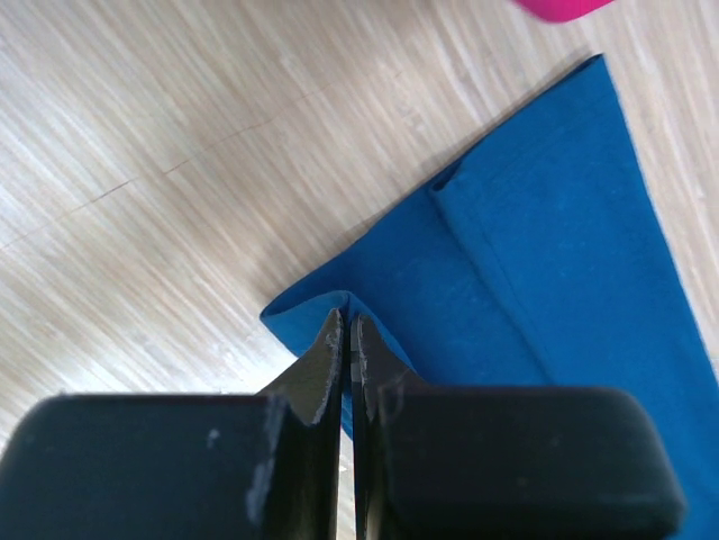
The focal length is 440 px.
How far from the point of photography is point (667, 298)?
29.3 centimetres

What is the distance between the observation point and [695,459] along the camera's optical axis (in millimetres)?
342

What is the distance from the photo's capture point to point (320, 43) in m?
0.192

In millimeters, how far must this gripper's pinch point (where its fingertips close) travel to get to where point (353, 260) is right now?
73

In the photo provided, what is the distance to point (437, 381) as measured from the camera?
0.824ft

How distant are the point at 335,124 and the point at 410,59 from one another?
0.157 ft

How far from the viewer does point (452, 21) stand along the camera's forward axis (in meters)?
0.208

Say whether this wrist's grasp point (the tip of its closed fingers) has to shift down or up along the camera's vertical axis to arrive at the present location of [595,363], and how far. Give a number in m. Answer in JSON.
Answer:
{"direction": "down", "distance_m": 0.041}

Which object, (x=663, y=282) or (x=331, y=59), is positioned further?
(x=663, y=282)

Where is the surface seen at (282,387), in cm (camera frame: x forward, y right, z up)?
(8.7, -1.5, -2.3)

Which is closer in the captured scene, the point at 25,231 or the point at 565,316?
the point at 25,231

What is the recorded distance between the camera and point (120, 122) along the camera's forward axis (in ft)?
0.577

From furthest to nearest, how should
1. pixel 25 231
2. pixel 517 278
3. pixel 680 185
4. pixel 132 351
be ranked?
pixel 680 185
pixel 517 278
pixel 132 351
pixel 25 231

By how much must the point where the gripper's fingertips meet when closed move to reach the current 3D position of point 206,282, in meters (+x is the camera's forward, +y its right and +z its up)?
(0.051, -0.067, 0.013)

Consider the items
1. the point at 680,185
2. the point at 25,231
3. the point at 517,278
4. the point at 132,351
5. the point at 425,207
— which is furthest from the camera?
the point at 680,185

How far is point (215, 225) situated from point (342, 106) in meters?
0.079

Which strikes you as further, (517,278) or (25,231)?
(517,278)

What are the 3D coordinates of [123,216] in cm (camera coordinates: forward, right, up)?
(18.4, -10.0, 2.3)

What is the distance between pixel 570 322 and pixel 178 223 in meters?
0.228

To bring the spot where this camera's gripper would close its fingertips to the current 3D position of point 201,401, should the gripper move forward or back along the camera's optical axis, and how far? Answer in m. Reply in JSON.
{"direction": "back", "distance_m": 0.115}

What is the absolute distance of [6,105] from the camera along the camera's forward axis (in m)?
0.163

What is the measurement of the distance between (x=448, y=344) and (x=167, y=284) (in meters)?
0.149

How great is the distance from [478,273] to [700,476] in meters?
0.283

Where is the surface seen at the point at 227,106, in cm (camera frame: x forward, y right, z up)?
(18.7, -5.7, 7.1)

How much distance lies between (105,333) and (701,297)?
0.369 m

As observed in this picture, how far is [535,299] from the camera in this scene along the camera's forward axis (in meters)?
0.257

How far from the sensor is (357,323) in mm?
139
